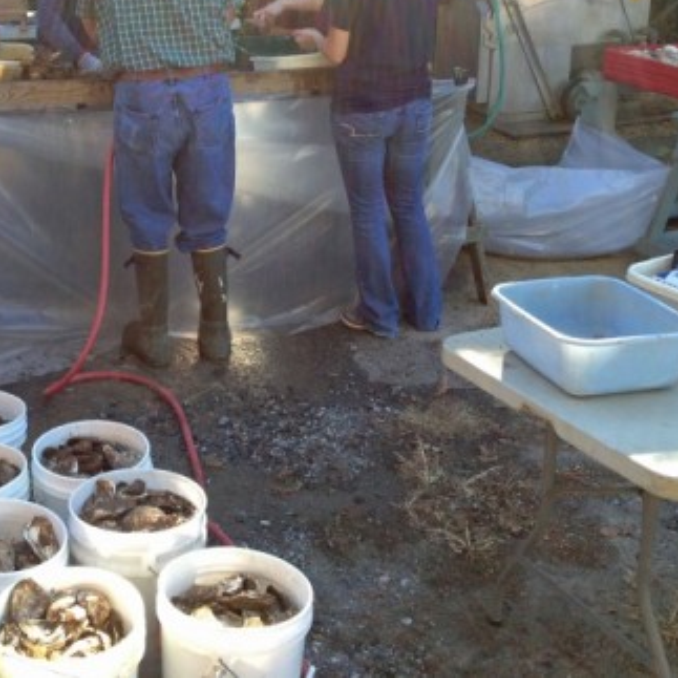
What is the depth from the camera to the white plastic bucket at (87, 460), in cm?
305.4
